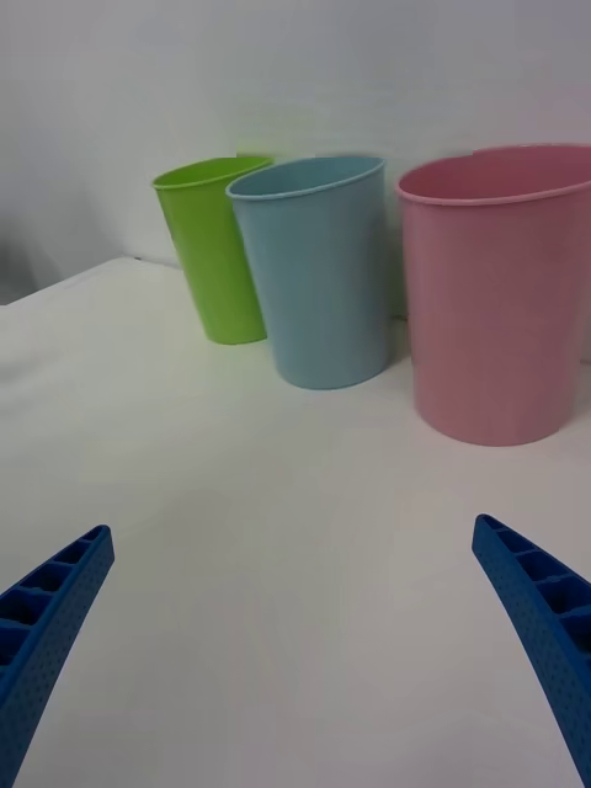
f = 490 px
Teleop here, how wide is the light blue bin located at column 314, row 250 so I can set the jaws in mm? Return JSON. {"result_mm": 140}
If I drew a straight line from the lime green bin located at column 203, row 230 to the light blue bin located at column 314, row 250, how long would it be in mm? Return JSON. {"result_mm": 194}
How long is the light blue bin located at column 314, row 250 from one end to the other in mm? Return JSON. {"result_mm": 266}
